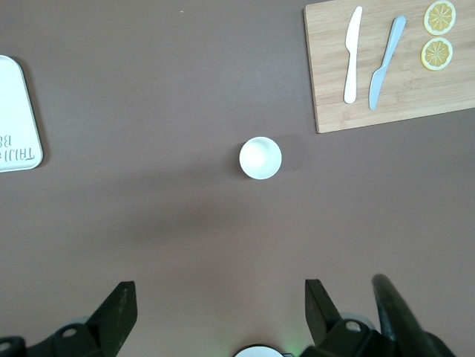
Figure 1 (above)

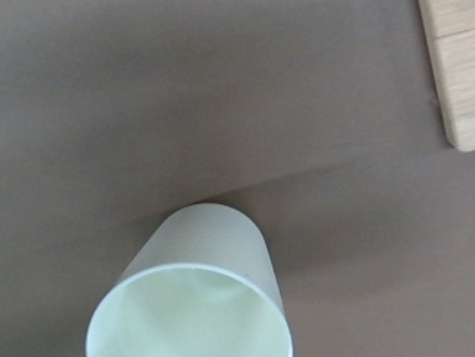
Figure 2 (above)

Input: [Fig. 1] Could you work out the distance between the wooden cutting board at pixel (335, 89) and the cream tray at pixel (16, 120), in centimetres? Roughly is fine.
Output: 64
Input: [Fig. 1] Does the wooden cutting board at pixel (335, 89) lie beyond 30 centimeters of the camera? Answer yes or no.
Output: Yes
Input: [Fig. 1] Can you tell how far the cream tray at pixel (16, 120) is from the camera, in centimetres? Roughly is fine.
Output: 57
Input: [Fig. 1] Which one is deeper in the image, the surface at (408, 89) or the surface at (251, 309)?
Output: surface at (251, 309)
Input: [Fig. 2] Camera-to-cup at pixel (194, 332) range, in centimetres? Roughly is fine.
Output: 27
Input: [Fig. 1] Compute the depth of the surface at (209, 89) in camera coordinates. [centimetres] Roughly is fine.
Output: 57
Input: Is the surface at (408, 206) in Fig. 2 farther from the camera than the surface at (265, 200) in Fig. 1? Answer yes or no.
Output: No
